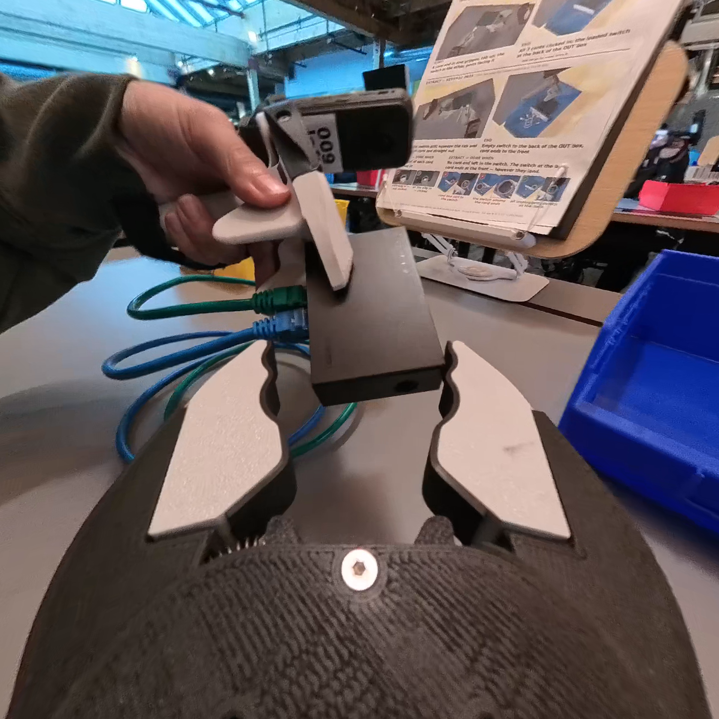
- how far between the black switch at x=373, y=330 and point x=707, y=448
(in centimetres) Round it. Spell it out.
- Twenty-nine centimetres.
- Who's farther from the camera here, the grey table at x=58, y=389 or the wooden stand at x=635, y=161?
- The wooden stand.
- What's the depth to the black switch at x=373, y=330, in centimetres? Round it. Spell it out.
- Twelve centimetres.
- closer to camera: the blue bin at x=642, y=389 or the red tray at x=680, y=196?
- The blue bin.
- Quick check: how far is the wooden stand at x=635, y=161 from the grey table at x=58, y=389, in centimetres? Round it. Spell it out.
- Sixty-two centimetres.
